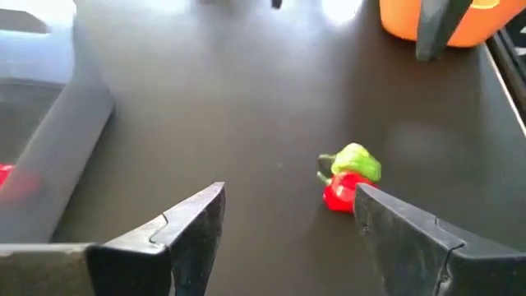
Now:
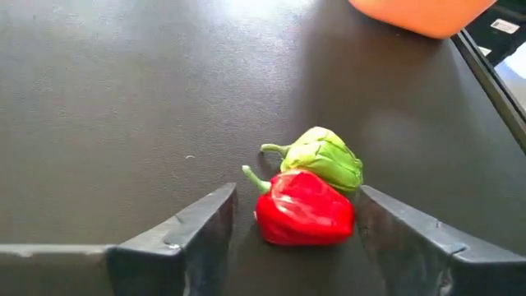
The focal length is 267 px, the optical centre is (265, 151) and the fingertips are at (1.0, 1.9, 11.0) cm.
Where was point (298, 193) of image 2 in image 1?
[348, 184]
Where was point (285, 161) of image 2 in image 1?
[333, 166]
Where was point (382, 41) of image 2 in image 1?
[410, 58]
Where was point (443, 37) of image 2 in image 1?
[472, 45]
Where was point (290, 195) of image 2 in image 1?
[343, 185]
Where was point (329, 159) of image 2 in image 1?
[358, 164]
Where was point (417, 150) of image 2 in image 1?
[431, 152]
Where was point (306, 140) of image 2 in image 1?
[344, 152]
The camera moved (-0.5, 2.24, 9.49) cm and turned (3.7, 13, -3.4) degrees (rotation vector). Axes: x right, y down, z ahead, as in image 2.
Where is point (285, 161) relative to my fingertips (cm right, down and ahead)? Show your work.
Same point in image 1: (333, 166)
Lens distortion: small
Without the rotation = (333, 166) rotated by (-3.7, -13, 3.4) degrees = (270, 185)
Parallax in y = 185 - 161 = 24 px
Pixels from centre = 185 - 151 = 34 px
Depth = (focal length * move down - pixels from centre * move ahead) / parallax = (267 * 2.24 - 34 * 9.49) / 24 = (598.08 - 322.66) / 24 = 275.42 / 24 = 11.5 cm
Right of the camera = (x - centre x) * depth / focal length = (285 - 265) * 11.5 / 267 = 0.9 cm
Down from the camera = (y - centre y) * depth / focal length = (161 - 151) * 11.5 / 267 = 0.4 cm
Offset = (right, down, depth) - fingertips = (0.9, 0.4, 11.5) - (1.0, 1.9, 11.0) = (-0.1, -1.5, 0.5) cm
Would the fingertips close on that exact spot? maybe
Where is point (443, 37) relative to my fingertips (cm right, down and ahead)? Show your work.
Same point in image 1: (472, 45)
Lens distortion: small
Without the rotation = (472, 45) rotated by (-3.7, -13, 3.4) degrees = (390, 86)
Parallax in x = 390 - 443 = -53 px
Pixels from centre = 390 - 265 = 125 px
Depth = (focal length * move right - pixels from centre * move ahead) / parallax = (267 * (-0.5) - 125 * 9.49) / (-53) = (-133.5 - 1186.25) / (-53) = -1319.75 / (-53) = 24.9 cm
Right of the camera ~ 16.8 cm
Down from the camera ~ -10.8 cm
Offset = (right, down, depth) - fingertips = (16.8, -10.8, 24.9) - (1.0, 1.9, 11.0) = (15.8, -12.7, 13.9) cm
Would the fingertips close on that exact spot? no
